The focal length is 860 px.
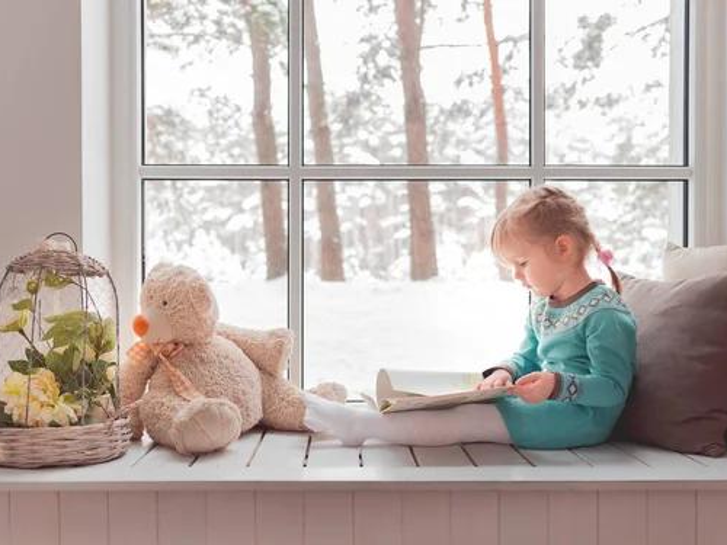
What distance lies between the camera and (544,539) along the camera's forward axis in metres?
1.43

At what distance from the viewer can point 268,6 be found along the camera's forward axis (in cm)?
208

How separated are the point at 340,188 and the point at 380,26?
0.41m

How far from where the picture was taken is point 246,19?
2.09 meters

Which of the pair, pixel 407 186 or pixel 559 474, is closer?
pixel 559 474

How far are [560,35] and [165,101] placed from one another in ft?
3.22

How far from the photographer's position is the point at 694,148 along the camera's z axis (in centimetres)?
208

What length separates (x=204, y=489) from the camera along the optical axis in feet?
4.64

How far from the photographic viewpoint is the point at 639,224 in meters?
2.12

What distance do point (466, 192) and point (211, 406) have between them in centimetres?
86

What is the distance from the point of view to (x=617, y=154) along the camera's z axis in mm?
2112

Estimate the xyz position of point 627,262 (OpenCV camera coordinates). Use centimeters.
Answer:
(66, -3, 212)

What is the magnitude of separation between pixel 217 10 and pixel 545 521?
4.62 ft

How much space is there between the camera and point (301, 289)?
208cm

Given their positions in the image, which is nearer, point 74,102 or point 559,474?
point 559,474

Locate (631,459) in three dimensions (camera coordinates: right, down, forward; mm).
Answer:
(488, 341, 1547)

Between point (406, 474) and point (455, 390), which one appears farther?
point (455, 390)

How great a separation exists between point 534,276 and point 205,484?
0.78 meters

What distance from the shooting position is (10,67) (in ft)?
6.00

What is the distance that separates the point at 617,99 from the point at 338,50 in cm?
70

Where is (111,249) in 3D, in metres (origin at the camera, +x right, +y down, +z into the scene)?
(-0.60, -0.06, 2.06)
